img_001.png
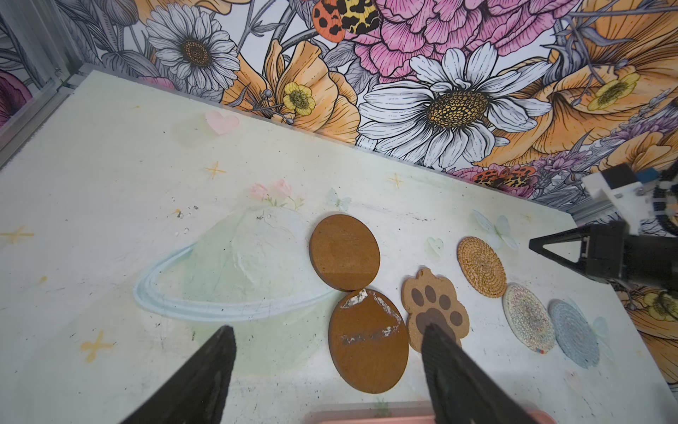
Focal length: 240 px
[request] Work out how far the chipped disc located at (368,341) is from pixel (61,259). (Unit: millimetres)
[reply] Roughly 342 mm in a straight line.
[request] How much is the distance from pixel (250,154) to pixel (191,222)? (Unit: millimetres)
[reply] It's about 135 mm.
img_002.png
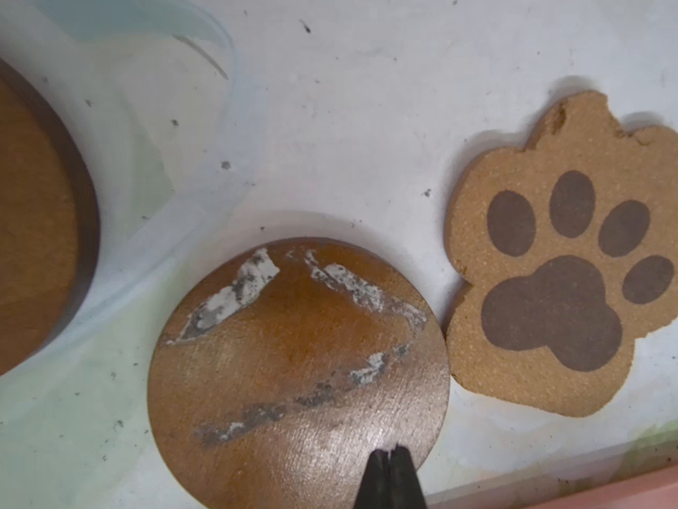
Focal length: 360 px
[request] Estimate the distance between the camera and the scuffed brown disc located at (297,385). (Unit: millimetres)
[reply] It's about 135 mm away.
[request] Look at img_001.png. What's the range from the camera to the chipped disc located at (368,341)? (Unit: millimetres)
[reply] Depth: 297 mm.
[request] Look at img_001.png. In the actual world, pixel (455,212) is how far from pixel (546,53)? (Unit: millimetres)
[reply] Somewhere around 275 mm.
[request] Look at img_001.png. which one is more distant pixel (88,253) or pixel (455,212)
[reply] It would be pixel (455,212).
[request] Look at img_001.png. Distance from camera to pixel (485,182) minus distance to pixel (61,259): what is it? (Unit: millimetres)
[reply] Pixel (485,182) is 367 mm farther back.
